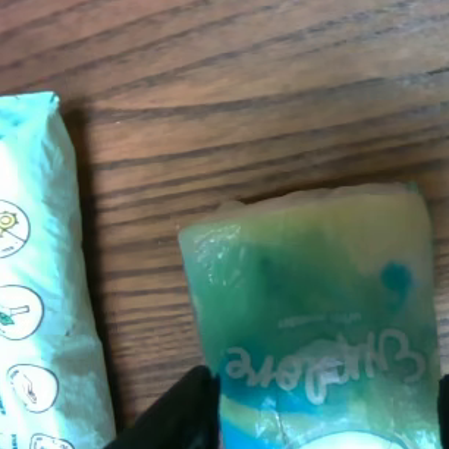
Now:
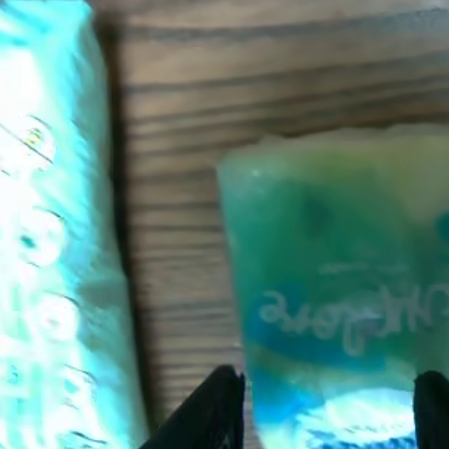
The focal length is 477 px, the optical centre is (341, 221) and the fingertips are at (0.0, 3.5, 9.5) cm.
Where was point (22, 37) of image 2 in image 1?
out of view
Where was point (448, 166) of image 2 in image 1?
[387, 221]
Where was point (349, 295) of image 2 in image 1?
[309, 346]
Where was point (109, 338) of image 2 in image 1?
[86, 404]
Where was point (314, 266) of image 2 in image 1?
[274, 321]
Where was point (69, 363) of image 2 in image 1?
[47, 432]
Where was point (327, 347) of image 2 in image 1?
[291, 396]
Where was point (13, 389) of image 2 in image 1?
out of view
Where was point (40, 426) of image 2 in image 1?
out of view
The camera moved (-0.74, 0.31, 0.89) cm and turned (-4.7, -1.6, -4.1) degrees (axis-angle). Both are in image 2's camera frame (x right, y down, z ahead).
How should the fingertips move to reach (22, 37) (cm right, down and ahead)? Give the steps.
Same point in image 1: out of view, so can't triangulate
Depth by eye ≈ 9.2 cm
Right of the camera = (x - centre x) × depth / focal length = (22 - 341) × 9.2 / 477 = -6.2 cm
Down from the camera = (y - centre y) × depth / focal length = (37 - 221) × 9.2 / 477 = -3.5 cm
Offset = (right, down, depth) - fingertips = (-6.2, -3.5, 9.2) - (0.0, 3.5, 9.5) = (-6.2, -7.0, -0.3) cm
If I closed now, would that point be between the fingertips? no
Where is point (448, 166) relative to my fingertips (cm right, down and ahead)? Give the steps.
Same point in image 1: (387, 221)
Lens distortion: small
Without the rotation = (387, 221) rotated by (4.7, 1.6, 4.1) degrees = (402, 186)
Parallax in x = 402 - 448 = -46 px
Pixels from centre = 402 - 341 = 61 px
Depth = (focal length × move right - pixels from centre × move ahead) / parallax = (477 × (-0.74) - 61 × 0.89) / (-46) = (-352.98 - 54.29) / (-46) = -407.27 / (-46) = 8.9 cm
Right of the camera = (x - centre x) × depth / focal length = (448 - 341) × 8.9 / 477 = 2.0 cm
Down from the camera = (y - centre y) × depth / focal length = (166 - 221) × 8.9 / 477 = -1.0 cm
Offset = (right, down, depth) - fingertips = (2.0, -1.0, 8.9) - (0.0, 3.5, 9.5) = (2.0, -4.5, -0.6) cm
If I closed now, would that point be between the fingertips? no
